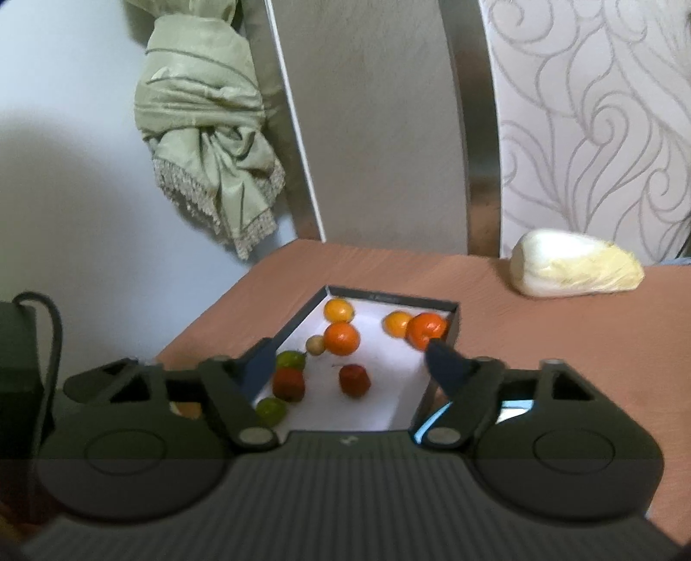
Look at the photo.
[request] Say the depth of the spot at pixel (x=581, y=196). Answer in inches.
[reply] 17.1
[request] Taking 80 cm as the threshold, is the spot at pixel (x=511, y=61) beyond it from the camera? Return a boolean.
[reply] false
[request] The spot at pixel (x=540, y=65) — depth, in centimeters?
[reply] 35.6
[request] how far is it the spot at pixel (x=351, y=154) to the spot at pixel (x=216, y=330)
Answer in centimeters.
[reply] 35.2
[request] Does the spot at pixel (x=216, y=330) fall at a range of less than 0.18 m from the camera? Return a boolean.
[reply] false
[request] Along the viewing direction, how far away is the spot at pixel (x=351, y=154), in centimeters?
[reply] 51.6
